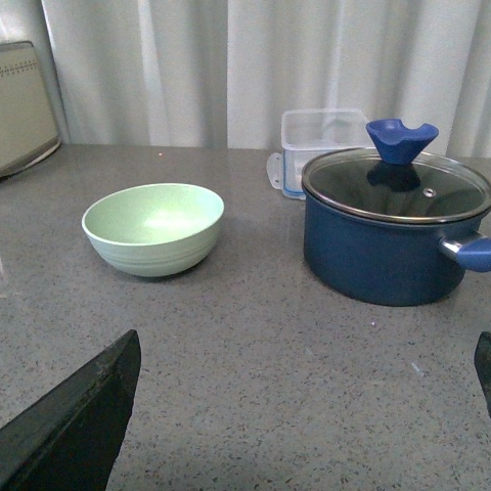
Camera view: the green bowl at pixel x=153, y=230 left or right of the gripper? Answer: left
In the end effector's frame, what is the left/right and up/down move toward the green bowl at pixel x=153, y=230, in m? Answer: 0.131 m left; 0.133 m down
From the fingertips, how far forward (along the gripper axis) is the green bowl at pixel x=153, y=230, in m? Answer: ~0.316 m
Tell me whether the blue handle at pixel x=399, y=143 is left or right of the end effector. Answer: right
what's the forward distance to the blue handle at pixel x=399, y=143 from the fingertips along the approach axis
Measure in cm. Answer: ~25.8 cm
